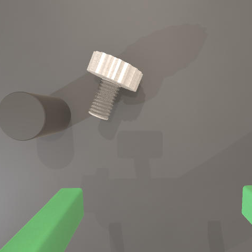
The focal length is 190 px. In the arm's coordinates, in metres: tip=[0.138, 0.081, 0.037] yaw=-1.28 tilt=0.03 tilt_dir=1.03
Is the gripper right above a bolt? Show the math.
Bolt: at (113, 73)
Where the gripper would land: (155, 158)
Offset right in the image: about -0.035 m
Offset up in the image: about 0.082 m
Image right, in the arm's axes = (cos(yaw), sin(yaw)) = (cos(-1.28), sin(-1.28)) = (0.287, -0.958)
Image up, in the arm's axes = (-sin(yaw), cos(yaw)) = (0.958, 0.287)
Move = offset right * image right + offset up * image up = -0.035 * (0.287, -0.958) + 0.082 * (0.958, 0.287) = (0.069, 0.057) m
Goal = tip + move = (0.138, 0.081) + (0.069, 0.057) = (0.207, 0.138) m
Distance to move = sqrt(0.069^2 + 0.057^2) = 0.089 m
Lined up (within 0.02 m)? 0.089 >= 0.02, so no
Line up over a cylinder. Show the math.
Cylinder: at (32, 115)
Where the gripper would land: (155, 158)
Offset right in the image: about -0.101 m
Offset up in the image: about 0.050 m
Image right, in the arm's axes = (cos(yaw), sin(yaw)) = (cos(-1.28), sin(-1.28)) = (0.287, -0.958)
Image up, in the arm's axes = (-sin(yaw), cos(yaw)) = (0.958, 0.287)
Move = offset right * image right + offset up * image up = -0.101 * (0.287, -0.958) + 0.050 * (0.958, 0.287) = (0.019, 0.111) m
Goal = tip + move = (0.138, 0.081) + (0.019, 0.111) = (0.157, 0.192) m
Distance to move = sqrt(0.019^2 + 0.111^2) = 0.113 m
Lined up before moving (within 0.02 m)? 0.113 >= 0.02, so no
